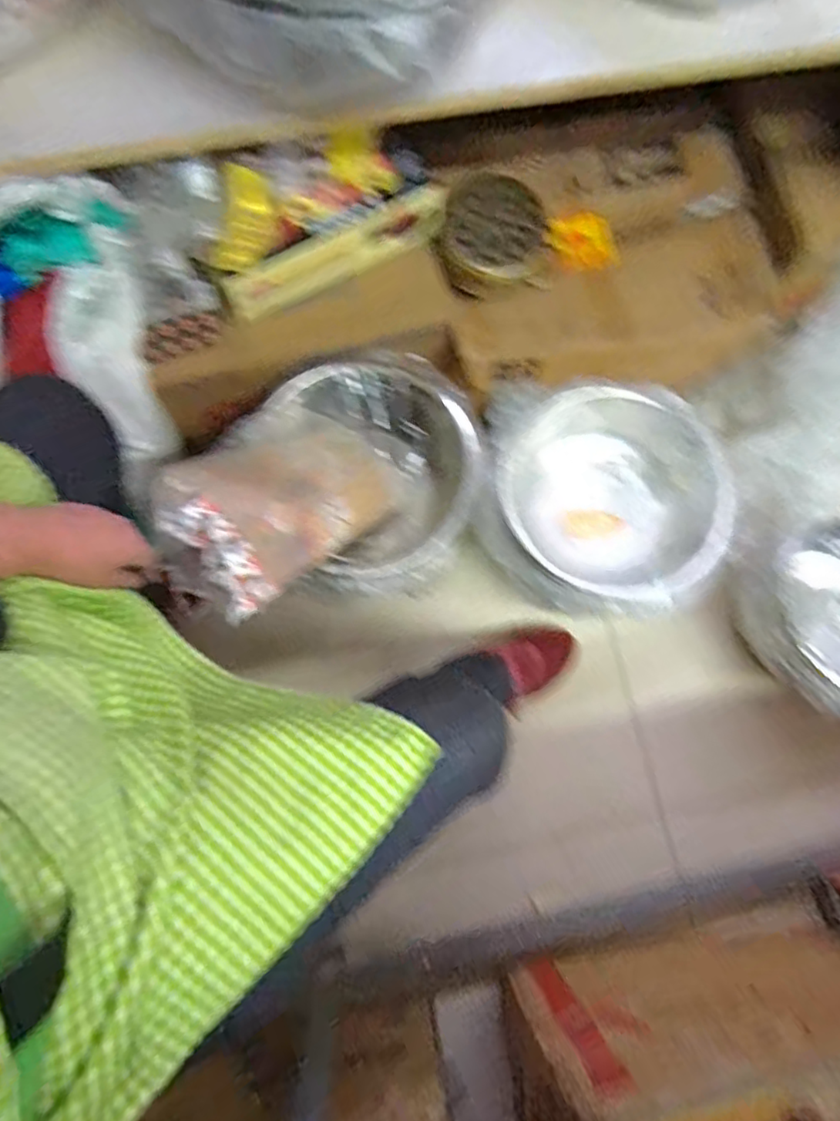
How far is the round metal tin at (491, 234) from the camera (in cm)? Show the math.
Edge pixels: (482, 171), (482, 298)
Physical span ≈ 17.2 cm
Apparent span = 298 - 171 = 127 px
Focal length ≈ 610 px
Depth = focal length × physical span / apparent span = 610 × 17.2 / 127 = 82.6 cm
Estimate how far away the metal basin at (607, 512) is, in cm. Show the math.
Edge pixels: (481, 503), (738, 503)
Physical span ≈ 37.5 cm
Apparent span = 738 - 481 = 257 px
Depth = focal length × physical span / apparent span = 610 × 37.5 / 257 = 89.0 cm
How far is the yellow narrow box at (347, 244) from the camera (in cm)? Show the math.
Edge pixels: (227, 307), (444, 202)
Physical span ≈ 30.7 cm
Apparent span = √((444 - 227)² + (307 - 202)²) = 241 px
Depth = focal length × physical span / apparent span = 610 × 30.7 / 241 = 77.7 cm
